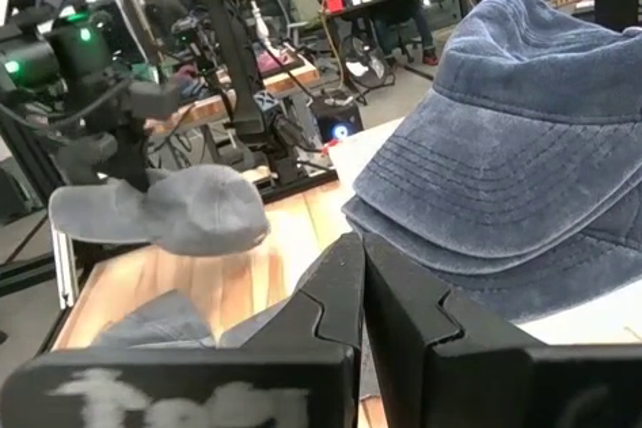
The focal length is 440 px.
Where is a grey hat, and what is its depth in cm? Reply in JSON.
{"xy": [544, 128], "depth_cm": 20.9}
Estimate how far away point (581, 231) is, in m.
0.213
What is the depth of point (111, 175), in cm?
51.6
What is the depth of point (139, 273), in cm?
69.2
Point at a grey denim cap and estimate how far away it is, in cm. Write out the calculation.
Location: (198, 216)
Endpoints: (52, 222), (262, 206)
Span in pixels = sqrt((262 - 52)**2 + (222 - 206)**2) = 211 px
True span ~ 23.9 cm
Distance = focal length * true span / span in pixels = 440 * 23.9 / 211 = 49.8 cm
